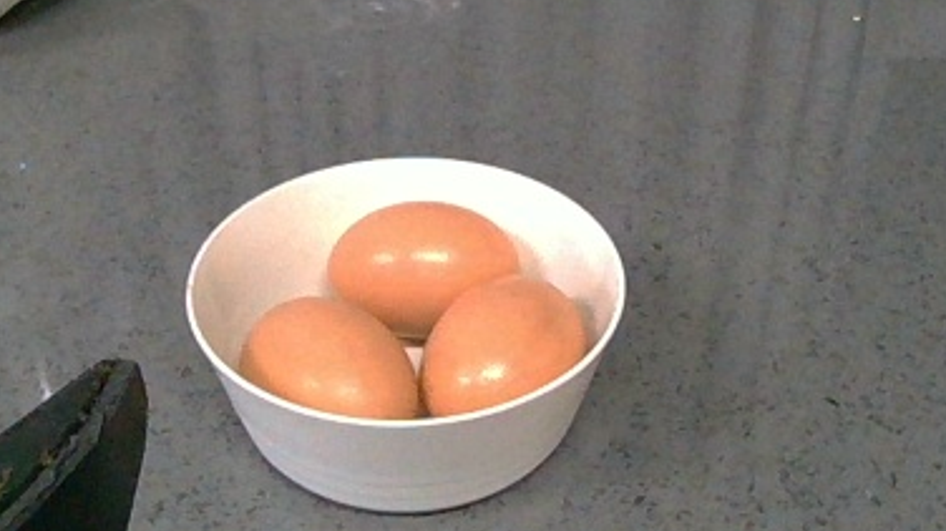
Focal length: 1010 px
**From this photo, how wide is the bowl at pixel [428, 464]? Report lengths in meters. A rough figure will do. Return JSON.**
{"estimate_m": 0.11}

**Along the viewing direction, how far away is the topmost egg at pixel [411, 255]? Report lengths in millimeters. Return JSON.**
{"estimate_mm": 293}

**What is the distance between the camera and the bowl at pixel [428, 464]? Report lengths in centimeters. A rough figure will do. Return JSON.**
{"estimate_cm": 24}

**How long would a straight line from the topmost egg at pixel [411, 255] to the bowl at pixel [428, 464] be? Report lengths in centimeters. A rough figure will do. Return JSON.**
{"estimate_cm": 7}

